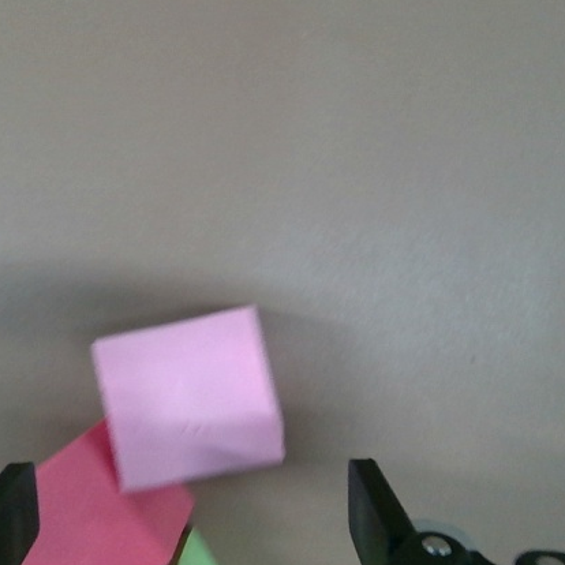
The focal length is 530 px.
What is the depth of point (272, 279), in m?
0.26
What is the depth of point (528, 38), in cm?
25.2
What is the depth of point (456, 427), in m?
0.25
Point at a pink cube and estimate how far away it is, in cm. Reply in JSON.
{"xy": [187, 386], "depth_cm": 20.7}
